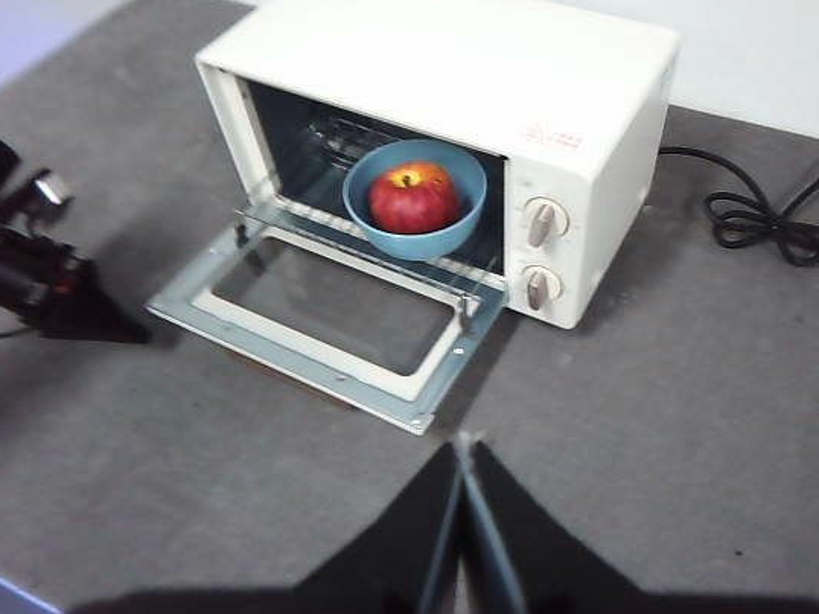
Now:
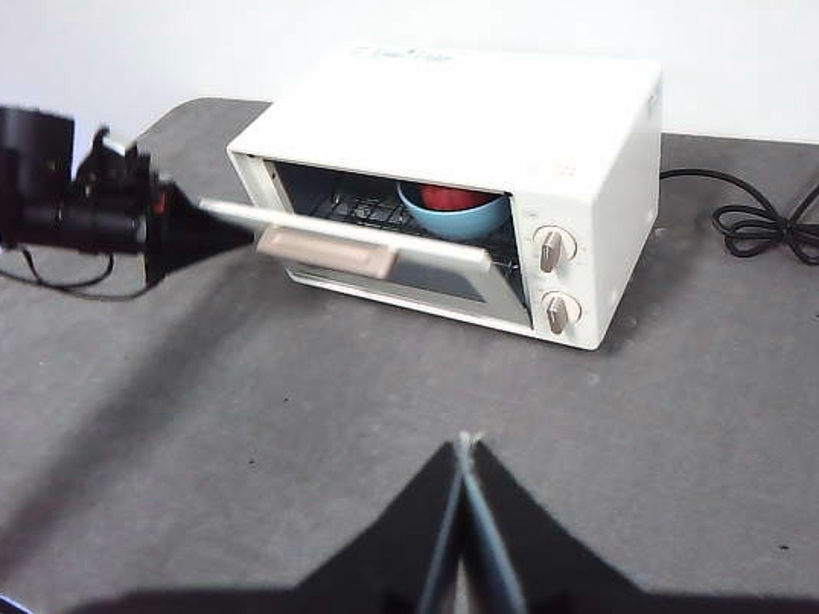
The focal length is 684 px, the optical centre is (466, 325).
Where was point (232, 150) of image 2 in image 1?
[200, 60]
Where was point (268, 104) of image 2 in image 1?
[249, 8]
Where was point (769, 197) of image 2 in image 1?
[763, 188]
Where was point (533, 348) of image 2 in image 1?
[507, 319]
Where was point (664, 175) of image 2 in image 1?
[661, 152]
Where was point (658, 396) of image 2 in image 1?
[628, 384]
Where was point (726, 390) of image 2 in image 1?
[697, 386]
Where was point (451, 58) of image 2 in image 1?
out of view
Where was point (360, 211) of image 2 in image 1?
[337, 149]
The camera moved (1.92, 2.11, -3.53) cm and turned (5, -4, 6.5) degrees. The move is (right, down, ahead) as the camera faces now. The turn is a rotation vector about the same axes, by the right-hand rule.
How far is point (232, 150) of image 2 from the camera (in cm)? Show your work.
In image 1: (200, 60)
Lens distortion: small
With the camera's turn undone = (200, 60) rotated by (-5, 4, -6.5) degrees = (237, 159)
Parallax in y = 159 - 150 = 9 px, too small to triangulate
Estimated depth ≈ 64.0 cm
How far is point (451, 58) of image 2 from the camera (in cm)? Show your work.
In image 1: out of view, so can't triangulate
Estimated depth ≈ 68.7 cm
